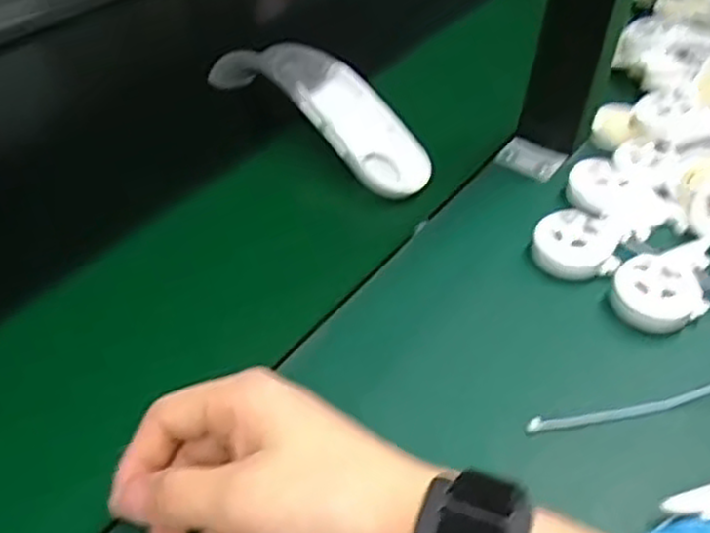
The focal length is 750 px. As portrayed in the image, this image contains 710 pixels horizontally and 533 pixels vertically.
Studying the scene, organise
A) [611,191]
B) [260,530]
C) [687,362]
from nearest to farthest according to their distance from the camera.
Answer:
[260,530], [687,362], [611,191]

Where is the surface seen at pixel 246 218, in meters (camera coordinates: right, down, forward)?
(-0.076, -0.034, 0.523)

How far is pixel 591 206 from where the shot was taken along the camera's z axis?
47.1 cm

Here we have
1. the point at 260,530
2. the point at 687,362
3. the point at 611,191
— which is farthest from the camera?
the point at 611,191

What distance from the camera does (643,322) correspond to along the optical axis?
402 millimetres

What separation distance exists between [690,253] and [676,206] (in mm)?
39

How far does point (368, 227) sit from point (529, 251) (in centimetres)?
13.7

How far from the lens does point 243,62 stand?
0.558 meters

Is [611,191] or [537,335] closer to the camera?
[537,335]

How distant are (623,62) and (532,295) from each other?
0.290 m

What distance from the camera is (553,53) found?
49.4cm

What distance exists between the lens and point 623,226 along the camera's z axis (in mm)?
466

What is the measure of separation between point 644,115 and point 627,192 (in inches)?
3.36

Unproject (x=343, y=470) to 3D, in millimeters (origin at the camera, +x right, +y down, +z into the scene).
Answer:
(-4, 69, 257)

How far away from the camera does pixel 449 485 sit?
0.832 ft

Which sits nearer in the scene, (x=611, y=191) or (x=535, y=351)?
(x=535, y=351)

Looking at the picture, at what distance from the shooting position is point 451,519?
0.244 m

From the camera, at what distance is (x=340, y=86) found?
1.766ft

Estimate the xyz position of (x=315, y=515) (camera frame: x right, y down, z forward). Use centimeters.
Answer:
(-1.3, 8.3, 25.1)

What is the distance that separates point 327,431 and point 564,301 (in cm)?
21.0

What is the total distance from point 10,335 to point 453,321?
11.18 inches

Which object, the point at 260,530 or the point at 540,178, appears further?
the point at 540,178

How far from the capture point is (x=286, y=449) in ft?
0.863
